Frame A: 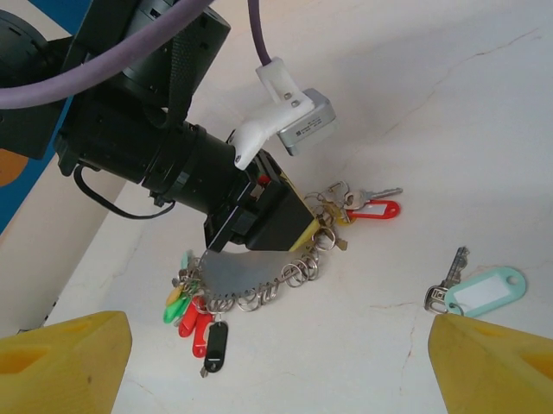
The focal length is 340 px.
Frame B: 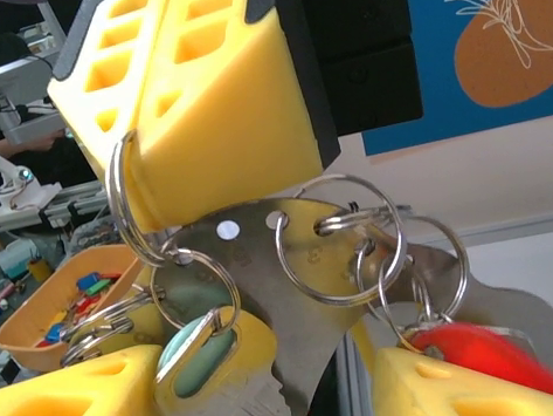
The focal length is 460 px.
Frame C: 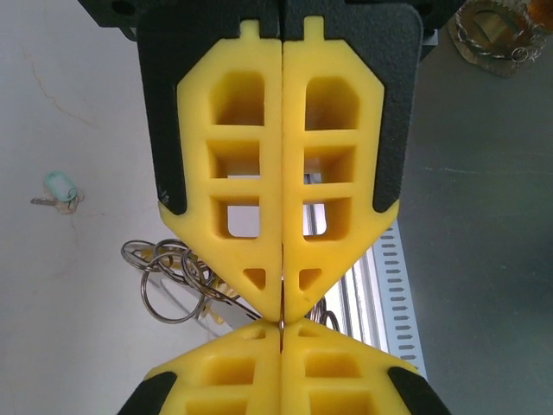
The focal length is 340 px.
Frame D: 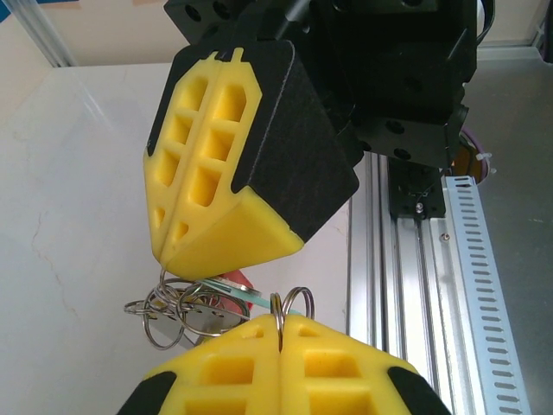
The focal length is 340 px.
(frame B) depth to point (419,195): 755 mm
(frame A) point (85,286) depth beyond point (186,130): 379 mm
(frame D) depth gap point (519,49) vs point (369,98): 515 mm
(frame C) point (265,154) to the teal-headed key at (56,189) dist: 430 mm
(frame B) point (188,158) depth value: 74 mm
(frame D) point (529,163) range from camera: 482 mm
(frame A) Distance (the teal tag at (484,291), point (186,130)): 225 mm
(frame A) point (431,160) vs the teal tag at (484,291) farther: point (431,160)
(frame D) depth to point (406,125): 110 mm
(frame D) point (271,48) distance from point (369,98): 42 mm
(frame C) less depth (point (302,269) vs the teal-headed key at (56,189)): point (302,269)
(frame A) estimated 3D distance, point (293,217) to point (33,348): 205 mm
